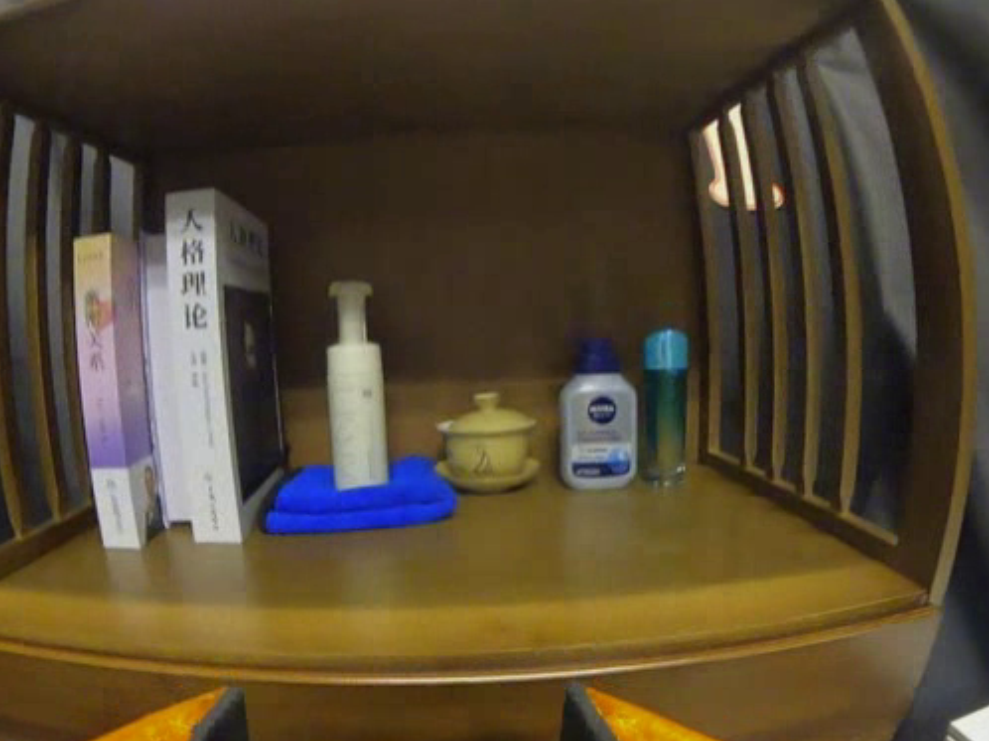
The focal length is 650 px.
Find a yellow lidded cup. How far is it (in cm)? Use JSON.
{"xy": [489, 444], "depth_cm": 49.8}
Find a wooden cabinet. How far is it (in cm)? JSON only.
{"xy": [425, 636], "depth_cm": 27.8}
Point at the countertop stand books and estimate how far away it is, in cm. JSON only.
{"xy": [187, 368], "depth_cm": 39.9}
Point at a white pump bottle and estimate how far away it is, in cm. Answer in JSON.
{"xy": [356, 388], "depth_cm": 48.7}
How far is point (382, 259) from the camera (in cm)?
57.2
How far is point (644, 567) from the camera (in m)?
0.339
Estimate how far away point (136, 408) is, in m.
0.414
